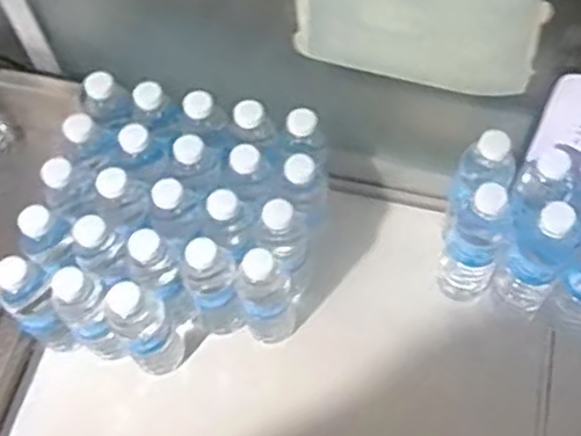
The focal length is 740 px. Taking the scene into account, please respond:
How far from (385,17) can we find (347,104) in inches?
7.26

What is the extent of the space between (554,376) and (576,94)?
356 mm

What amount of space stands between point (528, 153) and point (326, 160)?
239mm

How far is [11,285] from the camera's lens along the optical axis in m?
0.75

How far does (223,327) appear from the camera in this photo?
2.855 ft

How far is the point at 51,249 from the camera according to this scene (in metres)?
0.86

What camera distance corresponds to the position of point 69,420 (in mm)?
841

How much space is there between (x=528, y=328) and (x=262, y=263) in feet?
1.09

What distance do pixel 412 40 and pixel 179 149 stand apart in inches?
10.86

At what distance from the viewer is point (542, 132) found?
749 mm

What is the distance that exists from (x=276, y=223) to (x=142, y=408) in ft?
0.90

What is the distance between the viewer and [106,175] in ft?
2.59

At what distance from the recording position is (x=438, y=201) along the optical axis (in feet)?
3.03

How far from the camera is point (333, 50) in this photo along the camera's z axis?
74.0cm

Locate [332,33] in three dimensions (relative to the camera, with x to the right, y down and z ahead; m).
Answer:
(0.042, -0.181, 0.722)

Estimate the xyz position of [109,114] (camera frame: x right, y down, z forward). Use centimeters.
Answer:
(-20.8, -12.0, 87.7)

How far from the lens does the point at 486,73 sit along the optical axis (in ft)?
2.34

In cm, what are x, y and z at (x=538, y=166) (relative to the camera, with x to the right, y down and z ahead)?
(26.0, -5.4, 75.1)
